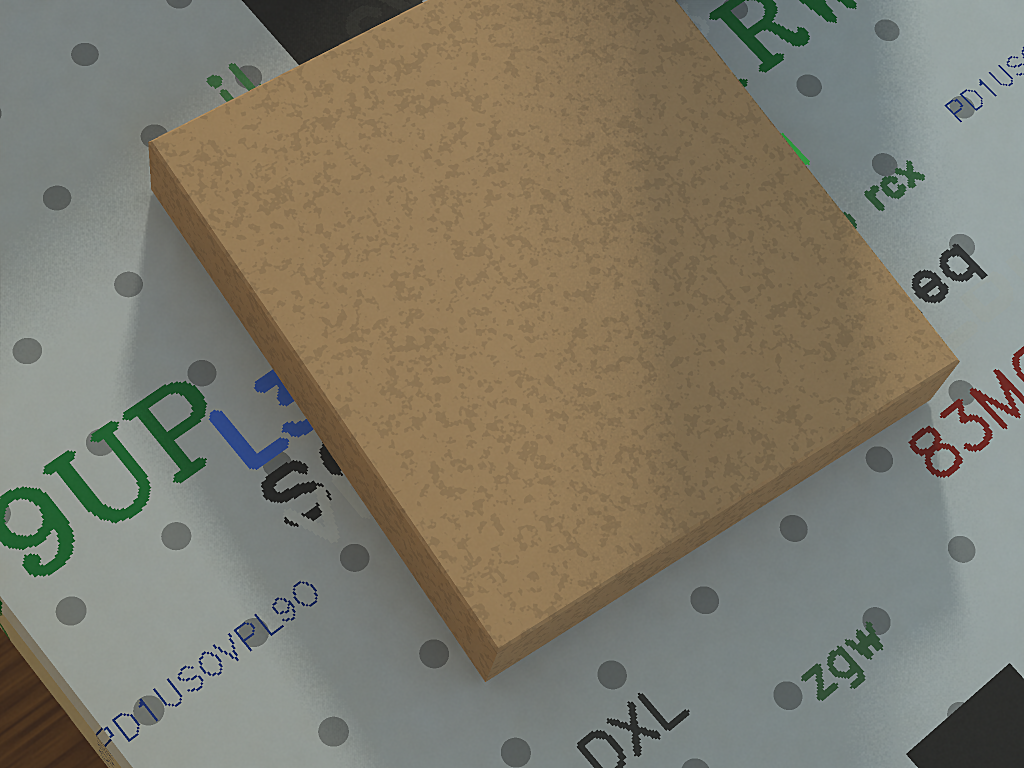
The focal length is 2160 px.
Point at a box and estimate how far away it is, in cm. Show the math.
Pixel: (545, 296)
Edges: (384, 23), (727, 528)
Size in the image = sqrt((727 - 384)^2 + (528 - 23)^2) = 610 px
Actual size: about 17.1 cm
Distance from the camera = focal length * actual size / size in the image = 2160 * 17.1 / 610 = 60.6 cm
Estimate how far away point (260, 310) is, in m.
0.57
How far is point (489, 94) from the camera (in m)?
0.60
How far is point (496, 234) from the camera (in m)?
0.59
